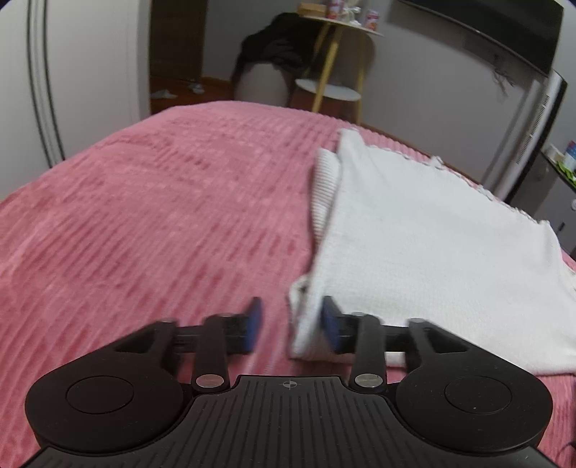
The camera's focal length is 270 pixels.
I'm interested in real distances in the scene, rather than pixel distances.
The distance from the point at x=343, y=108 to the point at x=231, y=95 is 0.85 metres.
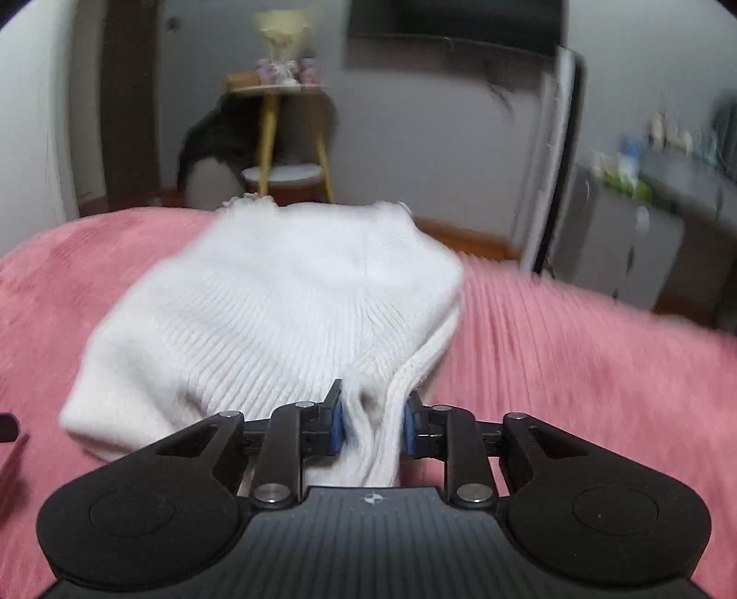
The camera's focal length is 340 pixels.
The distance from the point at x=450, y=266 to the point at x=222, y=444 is 0.19 metres.
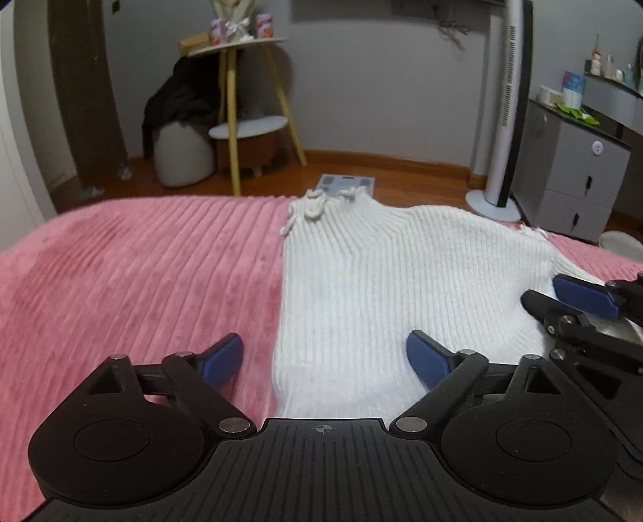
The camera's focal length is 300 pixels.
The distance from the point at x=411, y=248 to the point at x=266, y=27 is 1.24 metres.
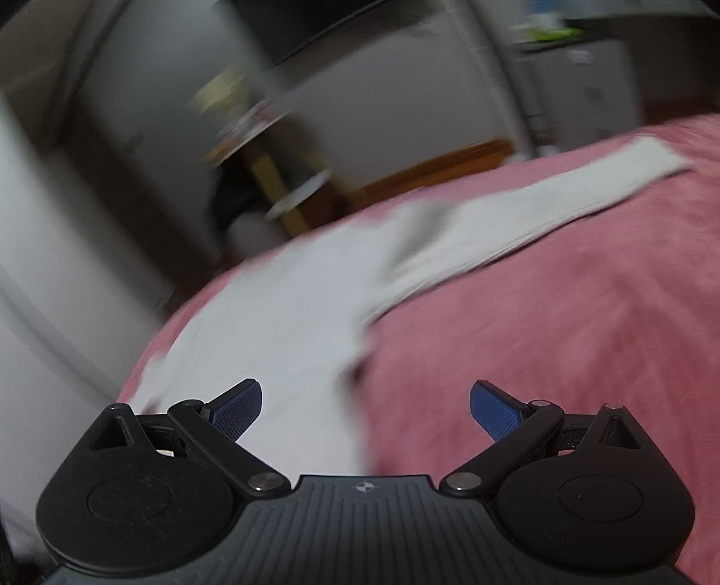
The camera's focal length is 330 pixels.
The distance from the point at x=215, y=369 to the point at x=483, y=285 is 0.37 metres.
